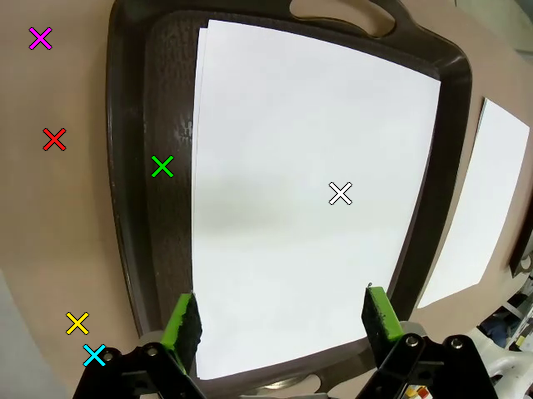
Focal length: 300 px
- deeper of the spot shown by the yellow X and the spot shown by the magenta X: The spot shown by the yellow X.
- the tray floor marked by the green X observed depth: 17.3 centimetres.
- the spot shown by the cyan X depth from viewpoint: 8.3 centimetres.
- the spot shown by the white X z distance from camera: 23.5 centimetres.
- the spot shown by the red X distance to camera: 13.8 centimetres.
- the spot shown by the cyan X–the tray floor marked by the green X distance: 11.9 centimetres.
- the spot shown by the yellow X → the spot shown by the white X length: 23.3 centimetres.
